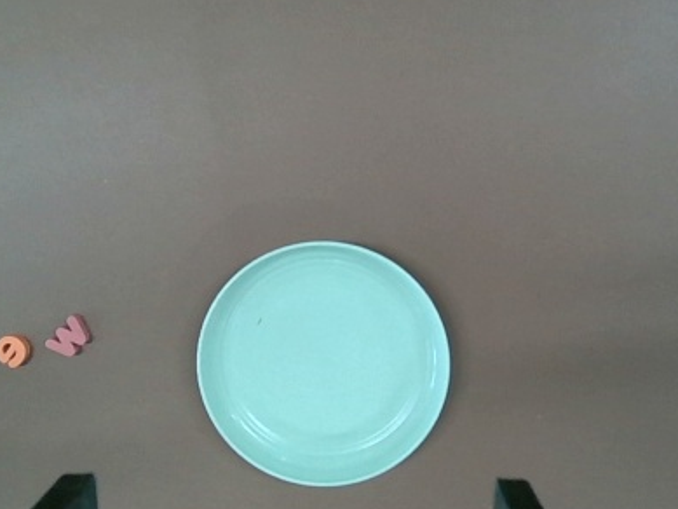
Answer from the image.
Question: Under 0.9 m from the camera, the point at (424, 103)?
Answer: yes

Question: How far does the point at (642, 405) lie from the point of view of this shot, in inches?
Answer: approximately 21.5 in

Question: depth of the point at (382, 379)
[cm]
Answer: approximately 54.8 cm

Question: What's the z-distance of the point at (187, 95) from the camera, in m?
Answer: approximately 0.530 m

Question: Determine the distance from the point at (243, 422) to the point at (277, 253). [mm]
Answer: approximately 147 mm

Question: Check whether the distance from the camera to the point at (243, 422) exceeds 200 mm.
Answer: yes

